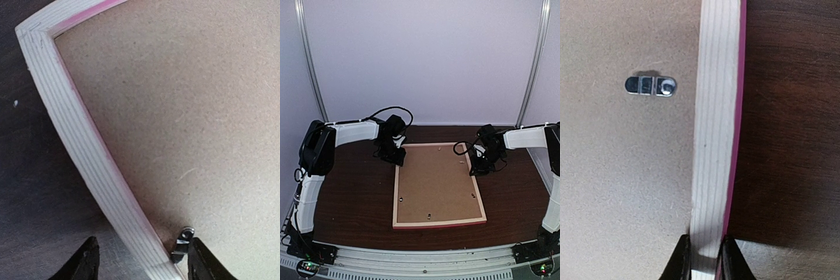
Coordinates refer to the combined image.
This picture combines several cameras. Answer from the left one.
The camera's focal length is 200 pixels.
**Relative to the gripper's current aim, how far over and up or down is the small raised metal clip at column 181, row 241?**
Right 1.9 cm, up 0.5 cm

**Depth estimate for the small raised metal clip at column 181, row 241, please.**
9.0 cm

